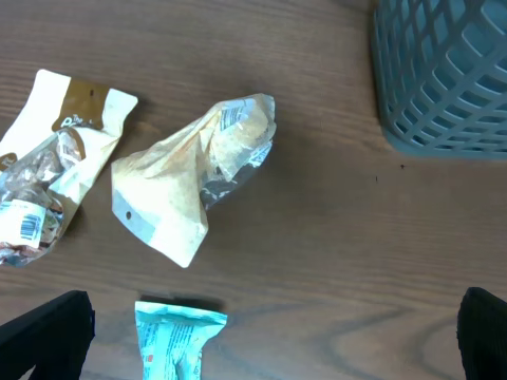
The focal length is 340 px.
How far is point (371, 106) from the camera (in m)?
0.432
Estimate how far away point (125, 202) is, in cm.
33.3
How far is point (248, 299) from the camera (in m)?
0.345
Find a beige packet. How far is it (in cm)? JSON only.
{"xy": [171, 179], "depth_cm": 31.5}
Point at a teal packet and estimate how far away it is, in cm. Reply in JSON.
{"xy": [175, 327], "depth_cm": 29.3}
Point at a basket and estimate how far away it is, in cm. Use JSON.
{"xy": [481, 59], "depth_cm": 23.8}
